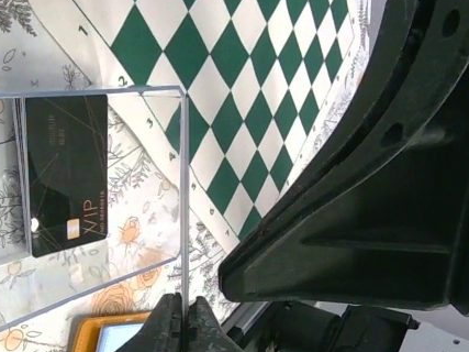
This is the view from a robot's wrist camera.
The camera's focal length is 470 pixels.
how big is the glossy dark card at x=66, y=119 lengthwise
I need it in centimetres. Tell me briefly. That's around 8.1 cm.
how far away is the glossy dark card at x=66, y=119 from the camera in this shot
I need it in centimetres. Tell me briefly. Looks like 24.7 cm.
